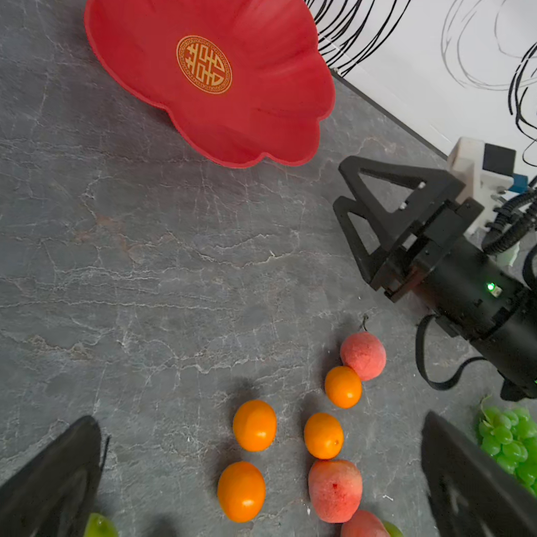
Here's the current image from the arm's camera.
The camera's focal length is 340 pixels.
In reality, the larger of the gold emblem and the tangerine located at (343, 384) is the gold emblem.
from the camera's view, the tangerine is, relative to the gold emblem, on the right.
Moving the red scalloped fruit bowl located at (202, 33) over to the tangerine requires a horizontal shift in the frame to the right.
